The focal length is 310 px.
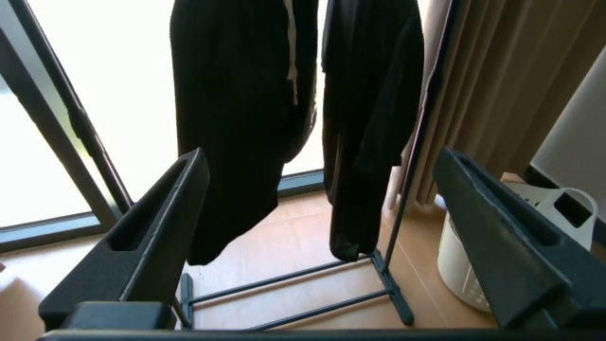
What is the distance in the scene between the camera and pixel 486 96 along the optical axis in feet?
3.611

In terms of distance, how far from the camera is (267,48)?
1.781 feet

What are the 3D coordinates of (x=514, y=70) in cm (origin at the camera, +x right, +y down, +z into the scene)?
(73.8, -34.5, 104.6)

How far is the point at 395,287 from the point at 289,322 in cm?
41.6

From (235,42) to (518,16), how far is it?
0.901 m

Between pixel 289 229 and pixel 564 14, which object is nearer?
pixel 564 14

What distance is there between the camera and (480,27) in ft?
3.087

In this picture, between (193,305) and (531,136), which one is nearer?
(193,305)

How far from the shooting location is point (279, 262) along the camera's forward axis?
4.141ft

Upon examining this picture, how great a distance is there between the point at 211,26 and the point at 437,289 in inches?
46.09

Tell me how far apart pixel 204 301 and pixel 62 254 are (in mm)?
834

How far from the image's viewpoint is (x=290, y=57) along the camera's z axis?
1.853 feet

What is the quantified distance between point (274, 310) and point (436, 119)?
940mm

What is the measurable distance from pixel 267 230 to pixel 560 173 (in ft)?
4.659

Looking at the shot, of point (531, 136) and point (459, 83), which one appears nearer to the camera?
point (459, 83)

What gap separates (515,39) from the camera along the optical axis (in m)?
0.951

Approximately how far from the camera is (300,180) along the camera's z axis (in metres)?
1.601

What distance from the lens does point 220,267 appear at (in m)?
1.243

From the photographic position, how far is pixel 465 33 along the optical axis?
37.73 inches

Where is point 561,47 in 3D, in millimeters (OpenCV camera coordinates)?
(901, -424, 1048)

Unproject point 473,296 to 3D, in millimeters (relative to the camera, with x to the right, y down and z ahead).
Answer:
(622, 452, 1088)
